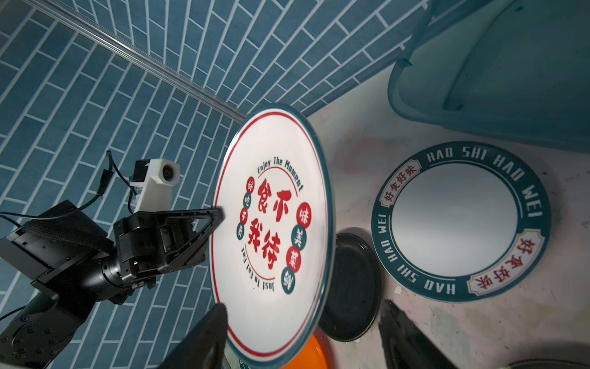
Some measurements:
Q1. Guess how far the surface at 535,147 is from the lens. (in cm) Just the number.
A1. 21.4

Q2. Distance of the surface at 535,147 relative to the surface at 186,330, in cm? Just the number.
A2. 89.5

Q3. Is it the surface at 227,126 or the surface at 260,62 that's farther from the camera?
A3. surface at 227,126

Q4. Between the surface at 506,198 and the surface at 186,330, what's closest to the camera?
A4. surface at 506,198

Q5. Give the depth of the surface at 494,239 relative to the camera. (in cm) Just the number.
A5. 21.7

